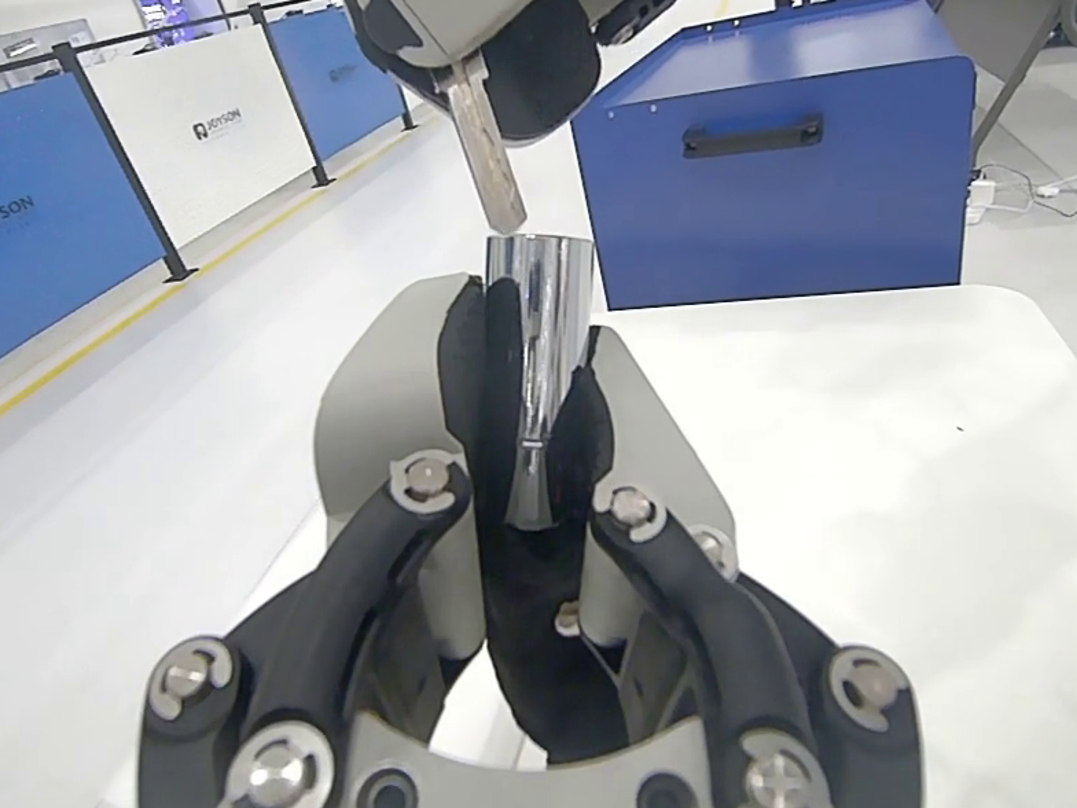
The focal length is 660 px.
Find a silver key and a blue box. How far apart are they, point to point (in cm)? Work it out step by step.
Silver key: at (486, 155), depth ≈ 11.8 cm
Blue box: at (774, 155), depth ≈ 69.1 cm
Difference across the image ≈ 31.2 cm
Depth difference = 69.1 - 11.8 = 57.3 cm
Total distance = sqrt(difference across the image^2 + depth difference^2) = sqrt(31.2^2 + 57.3^2) = 65.2 cm
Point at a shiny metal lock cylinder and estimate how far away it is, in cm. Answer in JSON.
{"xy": [537, 319], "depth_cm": 11.3}
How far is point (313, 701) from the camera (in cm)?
6.6
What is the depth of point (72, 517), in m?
1.77
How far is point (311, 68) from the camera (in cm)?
450.3
